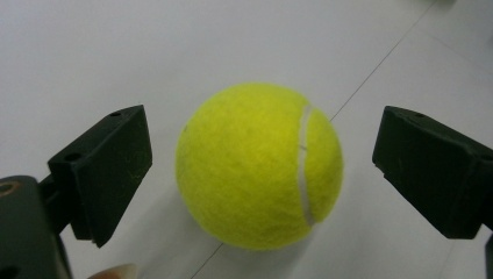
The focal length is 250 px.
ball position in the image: (259,166)
